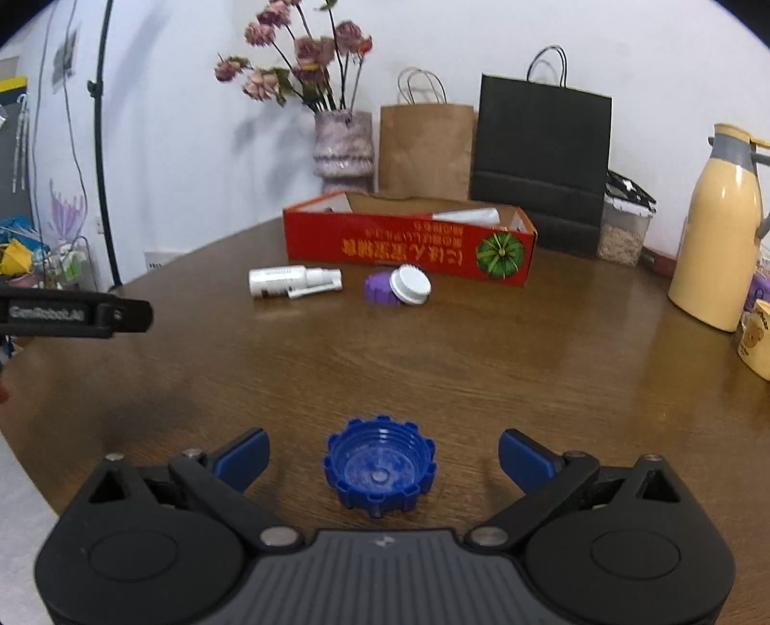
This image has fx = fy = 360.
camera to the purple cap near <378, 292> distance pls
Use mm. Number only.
354
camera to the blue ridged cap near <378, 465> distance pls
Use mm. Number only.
152
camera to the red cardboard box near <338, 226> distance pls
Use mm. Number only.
434
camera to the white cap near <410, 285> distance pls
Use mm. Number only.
340
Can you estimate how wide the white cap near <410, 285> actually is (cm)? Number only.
4.1
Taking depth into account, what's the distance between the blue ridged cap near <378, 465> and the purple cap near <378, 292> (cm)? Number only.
22.9
